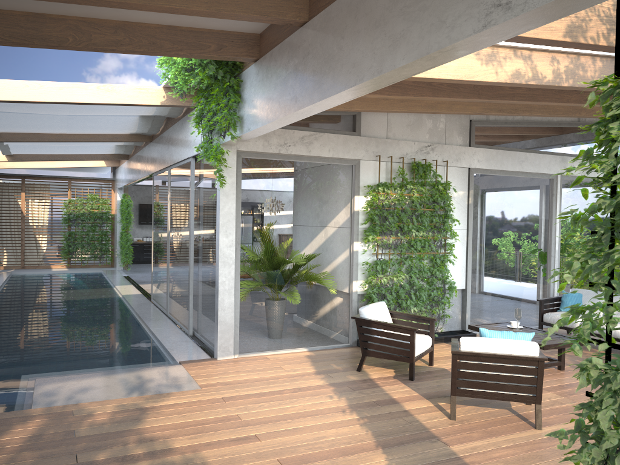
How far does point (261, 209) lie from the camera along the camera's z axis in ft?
23.0

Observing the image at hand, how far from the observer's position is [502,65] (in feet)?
18.7

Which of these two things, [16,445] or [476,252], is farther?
[476,252]

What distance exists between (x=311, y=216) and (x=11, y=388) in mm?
4060

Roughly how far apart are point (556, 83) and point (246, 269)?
4286 mm

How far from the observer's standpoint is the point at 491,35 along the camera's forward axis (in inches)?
104

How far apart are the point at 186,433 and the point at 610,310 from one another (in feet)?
11.5

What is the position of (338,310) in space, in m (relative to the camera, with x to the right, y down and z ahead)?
(0.40, 1.09, 7.55)

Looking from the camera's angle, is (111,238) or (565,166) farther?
(111,238)

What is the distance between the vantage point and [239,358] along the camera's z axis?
6.87 meters

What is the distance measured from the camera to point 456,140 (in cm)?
833

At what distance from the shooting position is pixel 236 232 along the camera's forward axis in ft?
22.4

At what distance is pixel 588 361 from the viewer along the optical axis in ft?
6.93

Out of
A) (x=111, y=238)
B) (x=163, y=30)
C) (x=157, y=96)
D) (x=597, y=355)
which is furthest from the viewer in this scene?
(x=111, y=238)

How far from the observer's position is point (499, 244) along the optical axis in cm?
880

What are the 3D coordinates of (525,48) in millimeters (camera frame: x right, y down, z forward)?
(2344, -1996, 5831)

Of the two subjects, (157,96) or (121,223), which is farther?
(121,223)

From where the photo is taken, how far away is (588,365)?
2.08 meters

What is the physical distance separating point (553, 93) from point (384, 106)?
7.54ft

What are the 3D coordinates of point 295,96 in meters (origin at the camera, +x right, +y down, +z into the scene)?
(-0.12, -1.16, 4.59)

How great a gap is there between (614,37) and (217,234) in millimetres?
4675

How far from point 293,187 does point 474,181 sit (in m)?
3.14

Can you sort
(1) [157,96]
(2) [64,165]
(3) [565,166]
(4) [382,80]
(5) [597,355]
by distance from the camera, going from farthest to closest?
(2) [64,165] → (3) [565,166] → (1) [157,96] → (4) [382,80] → (5) [597,355]
